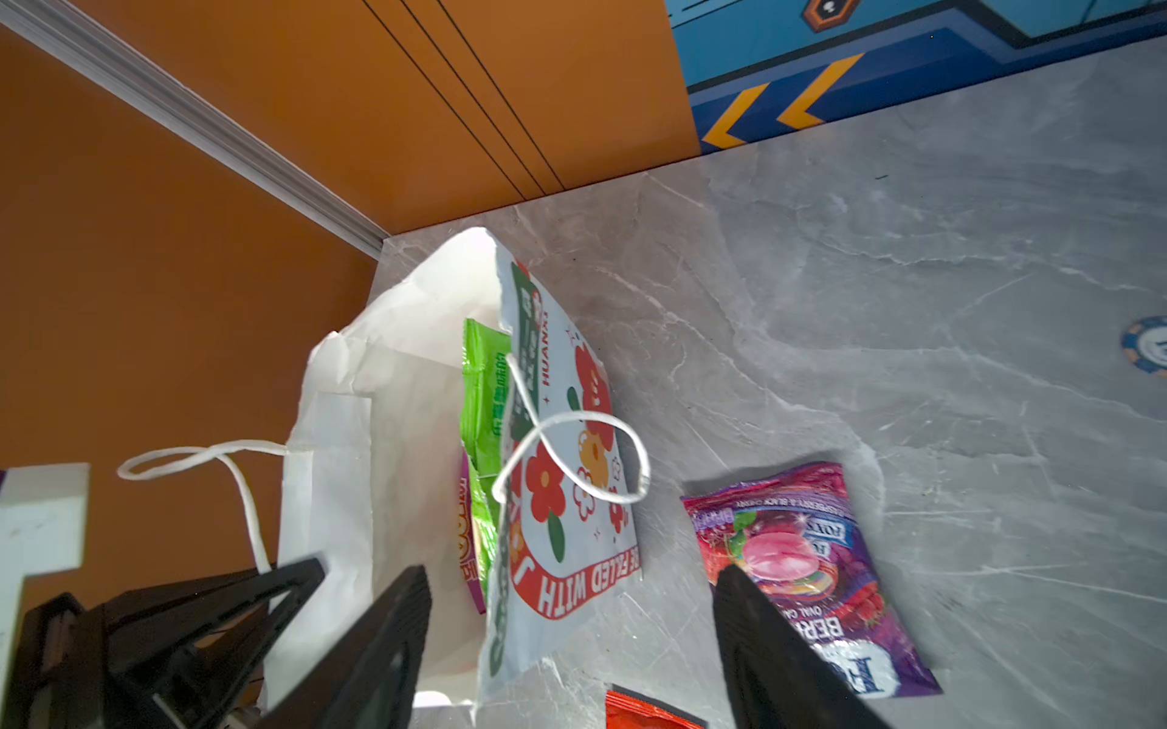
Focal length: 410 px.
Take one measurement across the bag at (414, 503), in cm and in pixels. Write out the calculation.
Actual span ≈ 20.1 cm
Endpoints: (311, 354), (526, 667)
Apparent span = sqrt((526 - 311)^2 + (667 - 354)^2) = 380 px
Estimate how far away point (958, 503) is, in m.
0.31
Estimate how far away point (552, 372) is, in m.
0.26
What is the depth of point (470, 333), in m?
0.25
